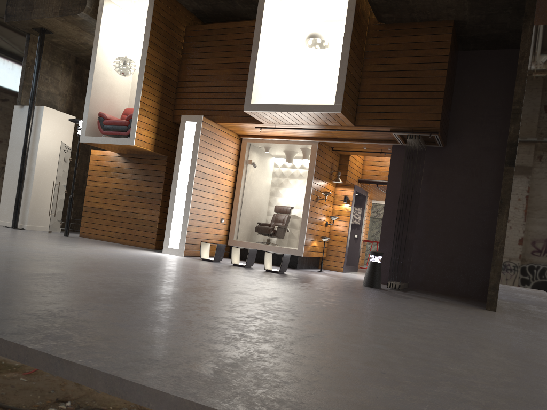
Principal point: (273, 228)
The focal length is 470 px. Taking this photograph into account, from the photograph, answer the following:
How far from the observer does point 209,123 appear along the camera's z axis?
10.5 m

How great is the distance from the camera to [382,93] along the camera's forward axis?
9.11 m

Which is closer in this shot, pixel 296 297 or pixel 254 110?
pixel 296 297

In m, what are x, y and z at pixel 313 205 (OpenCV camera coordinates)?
(0.95, -0.54, 11.20)

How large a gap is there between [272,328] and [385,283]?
6.93 metres

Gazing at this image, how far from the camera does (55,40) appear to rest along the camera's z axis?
12587 millimetres

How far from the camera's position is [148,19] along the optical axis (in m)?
10.2

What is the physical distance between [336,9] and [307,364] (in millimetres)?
9090

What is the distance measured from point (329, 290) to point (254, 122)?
15.1ft

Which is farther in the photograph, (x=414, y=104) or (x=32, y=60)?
(x=32, y=60)

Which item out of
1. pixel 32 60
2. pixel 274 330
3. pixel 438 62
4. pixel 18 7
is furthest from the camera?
pixel 32 60

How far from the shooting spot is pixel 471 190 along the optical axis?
31.6ft

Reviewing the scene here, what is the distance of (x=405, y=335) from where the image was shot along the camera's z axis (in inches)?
167

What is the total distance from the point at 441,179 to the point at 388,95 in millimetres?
2173

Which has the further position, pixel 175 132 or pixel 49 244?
pixel 175 132

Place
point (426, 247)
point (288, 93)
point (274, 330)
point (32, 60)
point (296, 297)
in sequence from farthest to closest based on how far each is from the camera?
point (32, 60) > point (288, 93) > point (426, 247) > point (296, 297) > point (274, 330)

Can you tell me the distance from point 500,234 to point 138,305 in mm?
5984

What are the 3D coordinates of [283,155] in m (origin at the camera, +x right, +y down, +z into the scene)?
(0.28, -2.00, 12.93)

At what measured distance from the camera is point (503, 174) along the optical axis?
7.58 meters

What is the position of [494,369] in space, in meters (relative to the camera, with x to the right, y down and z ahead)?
(1.57, 1.00, 3.36)

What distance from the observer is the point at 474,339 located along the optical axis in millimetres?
4560

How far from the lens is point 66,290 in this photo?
4.18m

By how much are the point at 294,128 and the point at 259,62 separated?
1.49 metres
